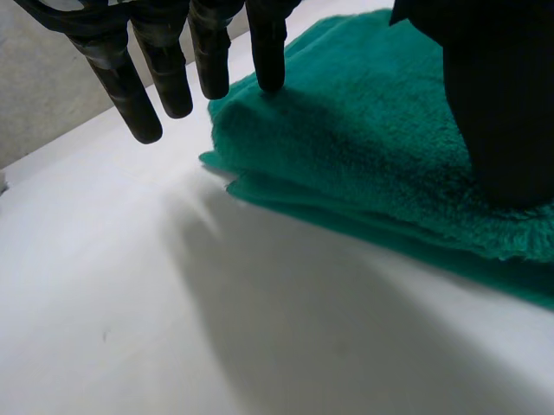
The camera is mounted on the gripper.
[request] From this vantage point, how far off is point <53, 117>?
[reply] 21.5 inches
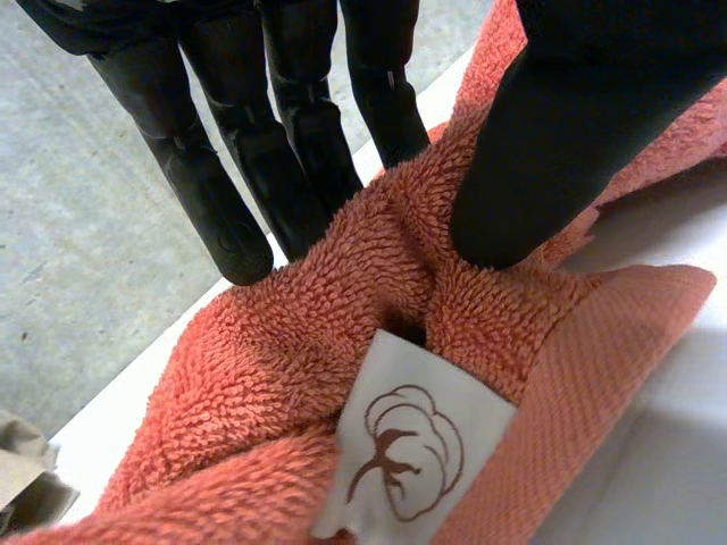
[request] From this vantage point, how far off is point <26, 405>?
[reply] 18.9 inches
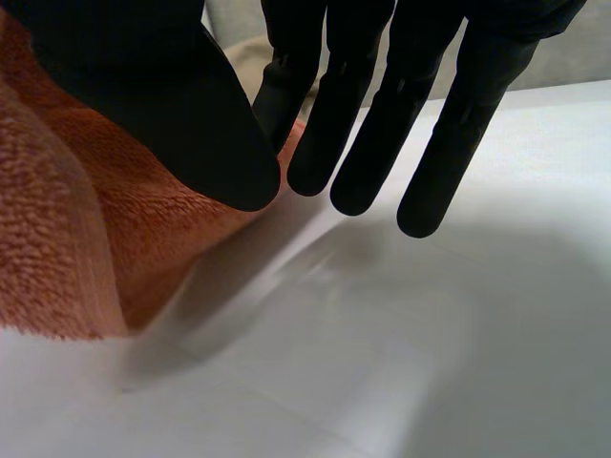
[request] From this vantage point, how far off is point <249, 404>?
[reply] 8.0 inches
